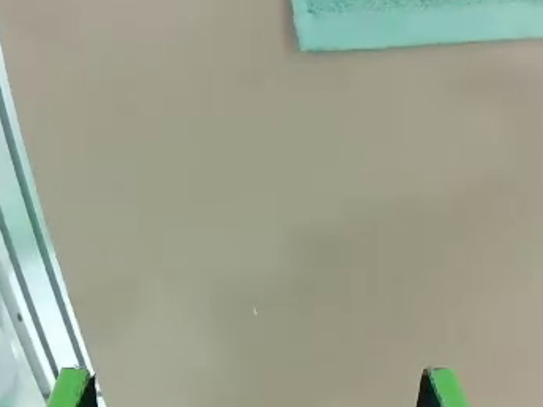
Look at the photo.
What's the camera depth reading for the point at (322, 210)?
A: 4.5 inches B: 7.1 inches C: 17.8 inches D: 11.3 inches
D
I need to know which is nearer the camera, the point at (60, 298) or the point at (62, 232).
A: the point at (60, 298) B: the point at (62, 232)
B
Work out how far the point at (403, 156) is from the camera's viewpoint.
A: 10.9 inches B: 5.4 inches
A
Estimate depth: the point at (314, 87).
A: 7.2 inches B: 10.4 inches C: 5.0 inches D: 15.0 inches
B
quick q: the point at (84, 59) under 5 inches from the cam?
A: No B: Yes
A
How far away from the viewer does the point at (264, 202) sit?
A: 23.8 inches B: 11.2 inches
B
